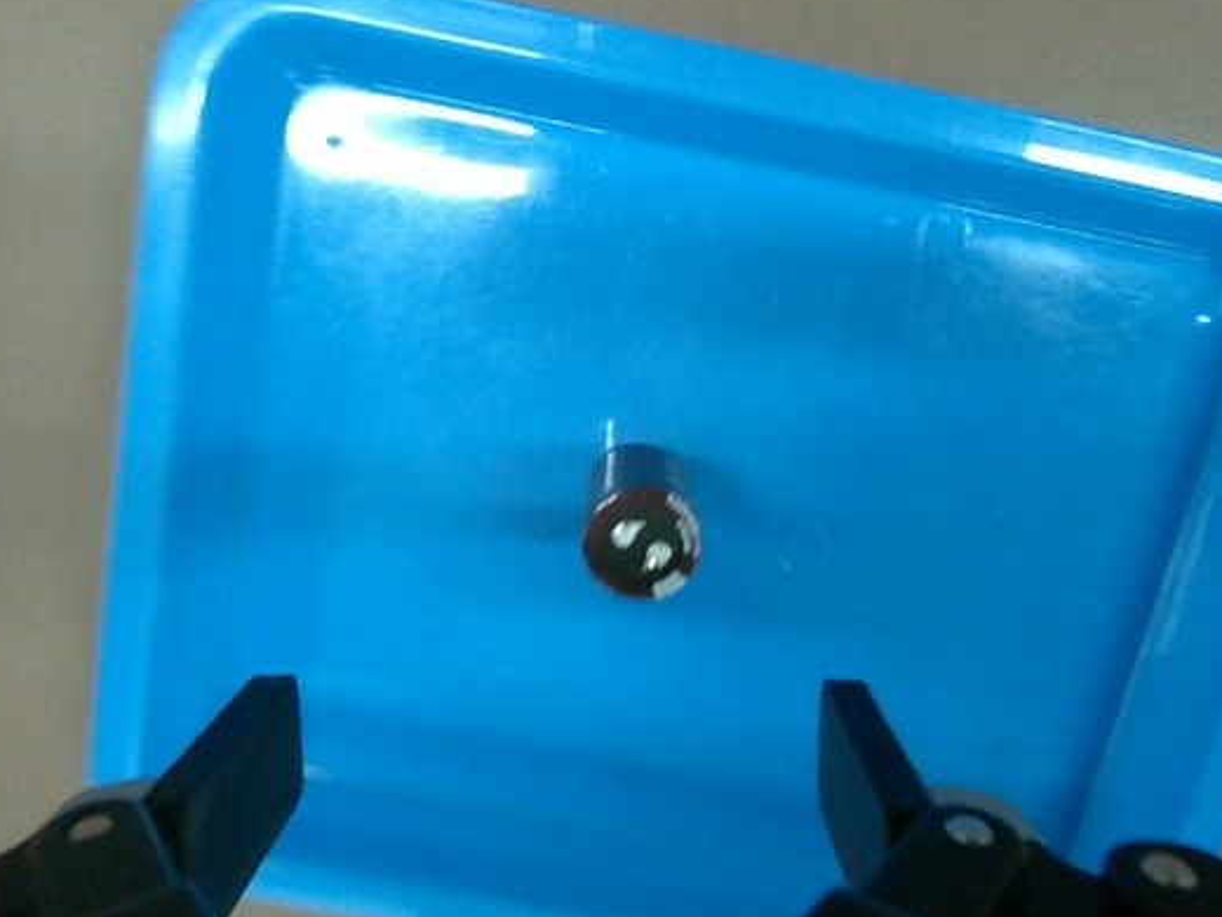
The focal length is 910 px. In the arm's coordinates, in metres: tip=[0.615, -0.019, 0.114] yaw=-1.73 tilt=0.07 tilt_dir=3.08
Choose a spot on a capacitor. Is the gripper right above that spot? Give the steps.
Capacitor: at (642, 537)
Where the gripper would land: (579, 534)
Error right in the picture ≈ 0.018 m
Error up in the picture ≈ 0.014 m
Picture right, in the arm's axes = (cos(yaw), sin(yaw)) = (cos(-1.73), sin(-1.73)) = (-0.159, -0.987)
Picture up, in the arm's axes = (-sin(yaw), cos(yaw)) = (0.987, -0.159)
Move = error right · picture right + error up · picture up = 0.018 · (-0.159, -0.987) + 0.014 · (0.987, -0.159) = (0.011, -0.020) m
Target = tip + move = (0.615, -0.019) + (0.011, -0.020) = (0.626, -0.039) m
Distance to move = √(0.011² + (-0.020)²) = 0.023 m
Lined up (within 0.02 m)? 0.023 ≥ 0.02, so no
